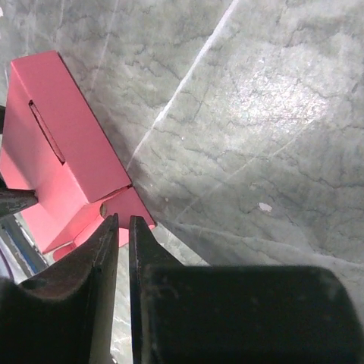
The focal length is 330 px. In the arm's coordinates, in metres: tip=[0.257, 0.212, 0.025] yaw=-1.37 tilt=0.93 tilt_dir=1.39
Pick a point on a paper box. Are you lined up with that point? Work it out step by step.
Paper box: pixel (53, 151)
Going straight down, the gripper lands at: (150, 209)
Gap right in the image ≈ -0.045 m
Gap up in the image ≈ 0.020 m
Image right, in the arm's axes = (cos(yaw), sin(yaw)) = (cos(-1.37), sin(-1.37)) = (0.199, -0.980)
Image up, in the arm's axes = (-sin(yaw), cos(yaw)) = (0.980, 0.199)
Move = gap right × image right + gap up × image up = -0.045 × (0.199, -0.980) + 0.020 × (0.980, 0.199) = (0.011, 0.048) m
New position = tip + move = (0.257, 0.212) + (0.011, 0.048) = (0.268, 0.260) m
Length of the move = √(0.011² + 0.048²) = 0.049 m
Lined up (within 0.02 m)? 0.049 ≥ 0.02, so no
